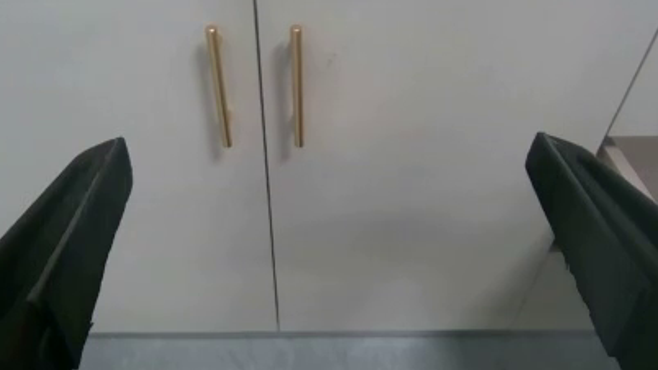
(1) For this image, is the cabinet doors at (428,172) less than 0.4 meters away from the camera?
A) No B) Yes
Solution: A
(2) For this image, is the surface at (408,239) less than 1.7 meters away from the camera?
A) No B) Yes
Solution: B
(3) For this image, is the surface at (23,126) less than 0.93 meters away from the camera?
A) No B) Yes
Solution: B
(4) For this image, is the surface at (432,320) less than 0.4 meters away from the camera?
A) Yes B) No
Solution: B
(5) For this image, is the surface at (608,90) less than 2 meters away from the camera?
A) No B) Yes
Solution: B
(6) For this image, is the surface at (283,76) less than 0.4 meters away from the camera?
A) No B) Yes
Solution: A
